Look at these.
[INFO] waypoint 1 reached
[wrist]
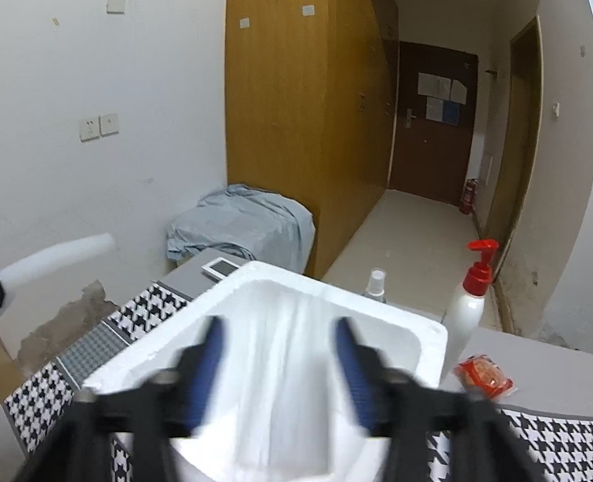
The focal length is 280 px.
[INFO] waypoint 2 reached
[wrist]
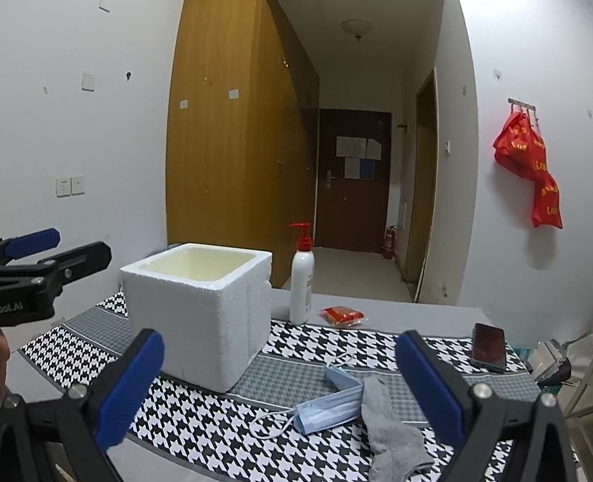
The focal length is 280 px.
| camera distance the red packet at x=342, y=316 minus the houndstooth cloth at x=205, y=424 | 0.26 m |
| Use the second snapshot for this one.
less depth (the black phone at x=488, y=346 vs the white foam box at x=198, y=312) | the white foam box |
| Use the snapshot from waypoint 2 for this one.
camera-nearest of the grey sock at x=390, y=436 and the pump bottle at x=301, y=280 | the grey sock |
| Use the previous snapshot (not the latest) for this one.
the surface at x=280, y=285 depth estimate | 0.22 m |
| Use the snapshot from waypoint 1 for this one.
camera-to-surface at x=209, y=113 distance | 1.31 m |
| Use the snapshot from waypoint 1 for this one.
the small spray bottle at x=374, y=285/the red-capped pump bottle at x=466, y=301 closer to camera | the red-capped pump bottle |
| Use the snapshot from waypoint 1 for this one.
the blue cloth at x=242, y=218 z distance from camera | 1.29 m |
